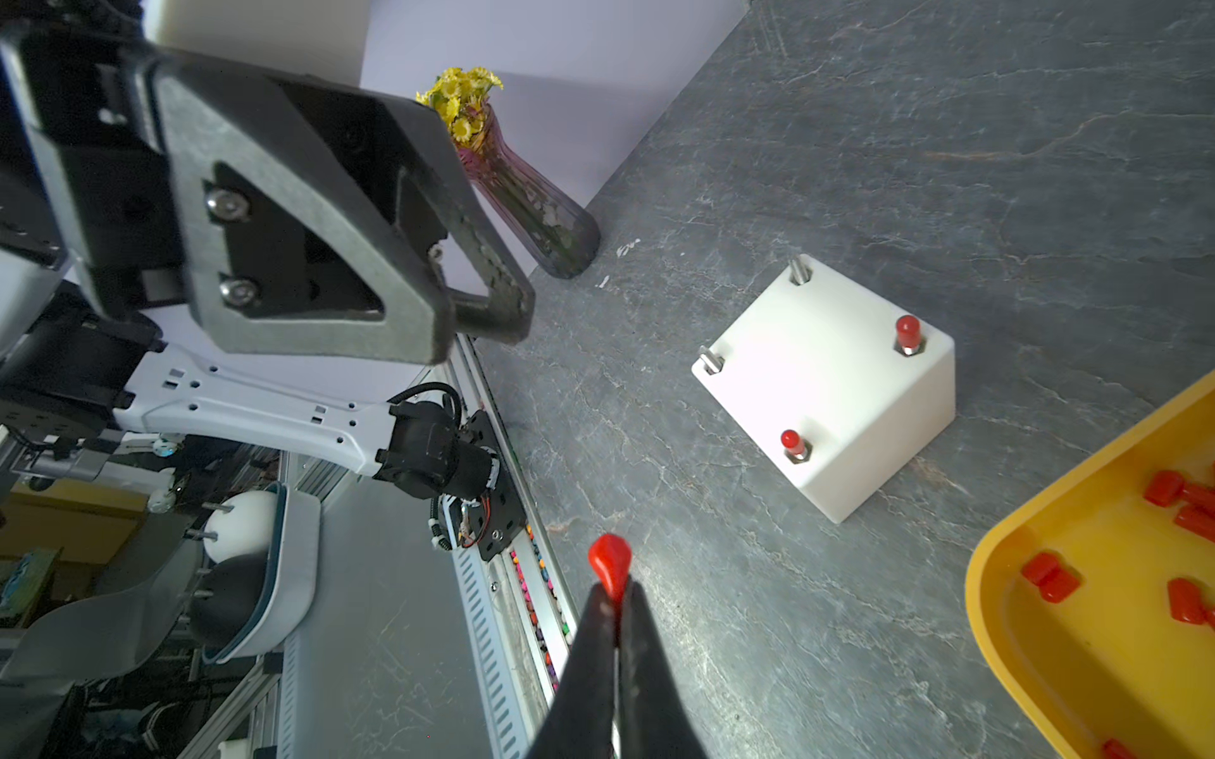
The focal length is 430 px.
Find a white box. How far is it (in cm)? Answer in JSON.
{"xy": [828, 388], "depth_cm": 24.5}
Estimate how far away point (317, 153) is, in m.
0.10
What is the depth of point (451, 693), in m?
0.45
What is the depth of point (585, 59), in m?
0.62
